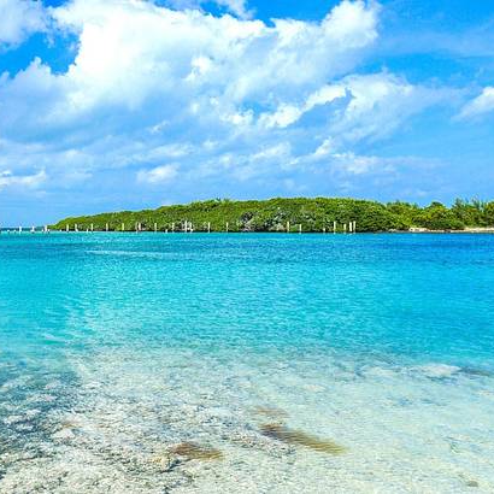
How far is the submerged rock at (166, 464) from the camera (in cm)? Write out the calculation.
Opposite edges: (150, 465), (178, 460)
Real size ≈ 34.0 cm
Size in the image = √((178 − 150)² + (465 − 460)²) = 28 px
Focal length ≈ 570 px
Depth = focal length × real size / size in the image = 570 × 34.0 / 28 = 692.1 cm
